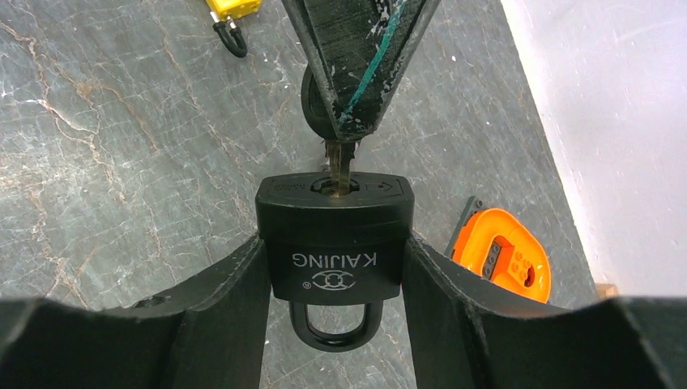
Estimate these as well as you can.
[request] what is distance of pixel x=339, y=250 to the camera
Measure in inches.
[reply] 4.9 inches
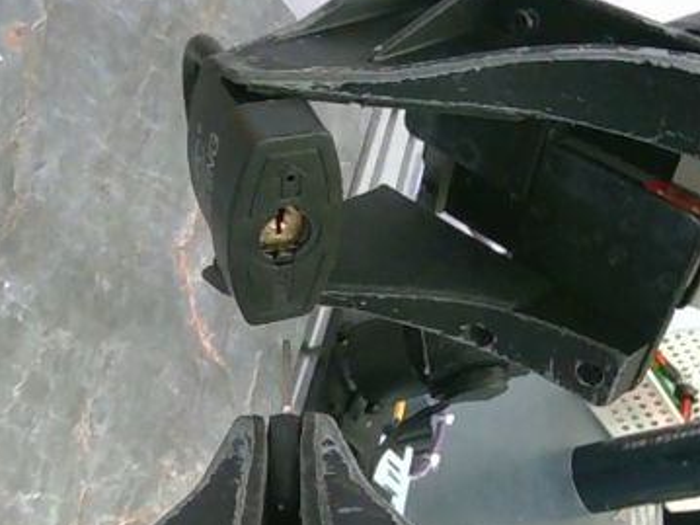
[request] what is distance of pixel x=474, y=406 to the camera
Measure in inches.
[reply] 29.0 inches
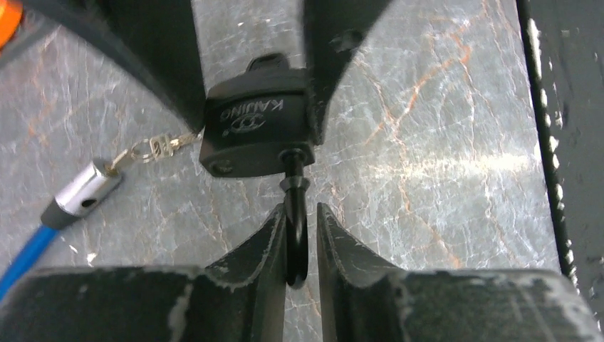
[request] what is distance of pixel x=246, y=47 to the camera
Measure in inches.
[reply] 10.0 inches
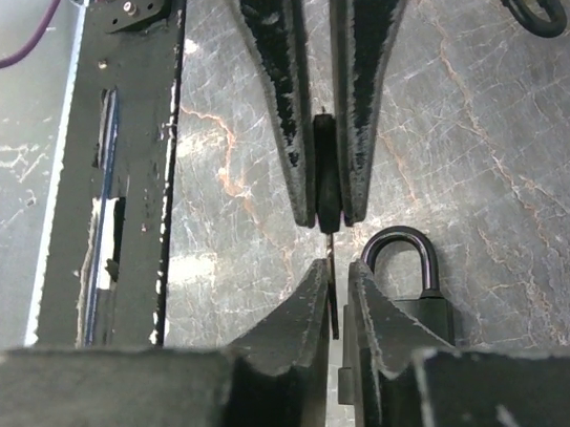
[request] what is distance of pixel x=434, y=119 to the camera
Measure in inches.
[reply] 9.9 inches
